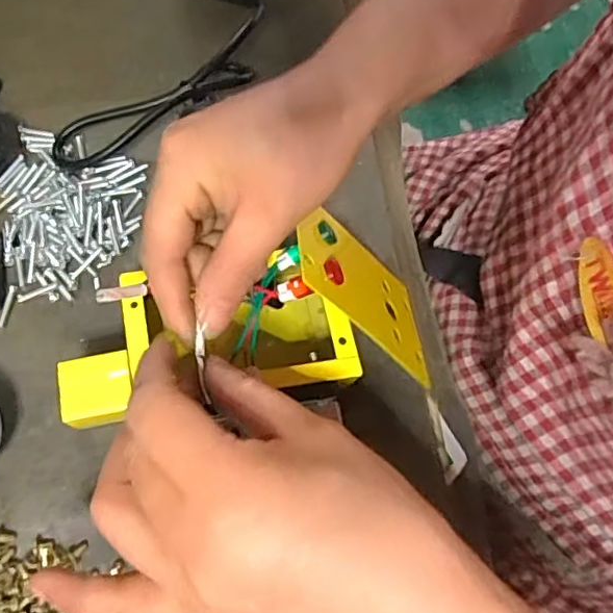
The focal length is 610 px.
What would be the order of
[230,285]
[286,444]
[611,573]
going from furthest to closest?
[611,573] > [230,285] > [286,444]

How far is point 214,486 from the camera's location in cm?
17.7

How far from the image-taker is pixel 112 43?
368 millimetres

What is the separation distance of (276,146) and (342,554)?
134mm

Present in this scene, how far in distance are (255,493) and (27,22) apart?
35.0 cm

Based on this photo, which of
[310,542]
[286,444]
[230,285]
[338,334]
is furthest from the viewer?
[338,334]

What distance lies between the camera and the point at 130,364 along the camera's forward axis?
0.854ft

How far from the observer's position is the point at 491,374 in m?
0.348

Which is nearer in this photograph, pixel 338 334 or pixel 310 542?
pixel 310 542

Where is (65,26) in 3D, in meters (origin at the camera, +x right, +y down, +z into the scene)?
(-0.161, -0.186, 0.368)

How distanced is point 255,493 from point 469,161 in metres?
0.352

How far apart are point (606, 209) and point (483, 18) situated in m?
0.113

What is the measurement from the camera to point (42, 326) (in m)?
0.299

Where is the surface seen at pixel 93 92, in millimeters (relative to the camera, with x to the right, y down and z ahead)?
(-133, -133, 349)

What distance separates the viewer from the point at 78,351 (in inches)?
11.71

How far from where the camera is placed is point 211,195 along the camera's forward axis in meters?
0.222

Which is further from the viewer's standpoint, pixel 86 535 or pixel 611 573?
pixel 611 573

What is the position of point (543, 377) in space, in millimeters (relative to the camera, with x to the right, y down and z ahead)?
(96, 27, 276)

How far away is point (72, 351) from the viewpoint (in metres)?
0.297

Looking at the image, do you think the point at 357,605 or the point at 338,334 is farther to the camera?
the point at 338,334

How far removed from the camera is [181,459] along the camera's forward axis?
7.17 inches

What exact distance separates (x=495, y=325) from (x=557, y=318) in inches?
2.47

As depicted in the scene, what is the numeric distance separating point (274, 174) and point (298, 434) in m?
0.092
